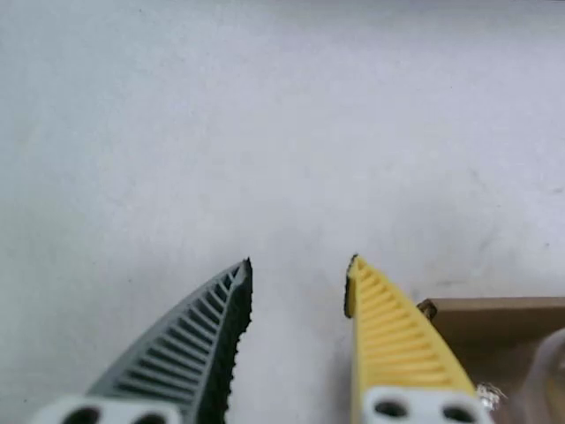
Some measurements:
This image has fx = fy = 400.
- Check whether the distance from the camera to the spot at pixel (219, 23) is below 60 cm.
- Yes.
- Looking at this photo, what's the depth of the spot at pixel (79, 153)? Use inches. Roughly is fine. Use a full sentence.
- Relative to the camera, the spot at pixel (79, 153) sits at a depth of 11 in.
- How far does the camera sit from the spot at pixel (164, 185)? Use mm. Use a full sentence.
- From the viewpoint of this photo, the spot at pixel (164, 185) is 257 mm away.
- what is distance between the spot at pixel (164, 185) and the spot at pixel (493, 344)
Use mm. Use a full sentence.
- The real-world distance between the spot at pixel (164, 185) and the spot at pixel (493, 344) is approximately 204 mm.
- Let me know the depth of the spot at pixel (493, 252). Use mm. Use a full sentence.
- Relative to the camera, the spot at pixel (493, 252) sits at a depth of 224 mm.
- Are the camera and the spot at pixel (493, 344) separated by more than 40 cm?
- No.
